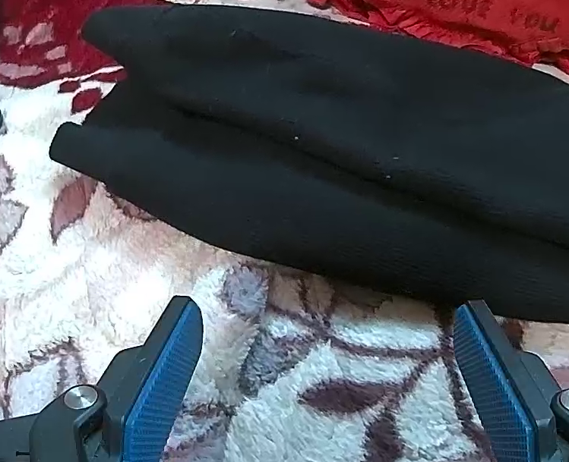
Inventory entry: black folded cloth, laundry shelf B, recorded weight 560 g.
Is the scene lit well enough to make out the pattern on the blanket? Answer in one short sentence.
Yes, the lighting is bright enough to see the pattern clearly.
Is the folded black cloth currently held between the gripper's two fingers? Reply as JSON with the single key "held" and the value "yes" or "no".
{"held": "no"}
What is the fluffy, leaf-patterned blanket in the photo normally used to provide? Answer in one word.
Warmth
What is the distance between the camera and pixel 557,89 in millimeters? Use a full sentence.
The distance between the lens and pixel 557,89 is 218 mm.
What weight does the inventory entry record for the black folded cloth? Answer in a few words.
560 g
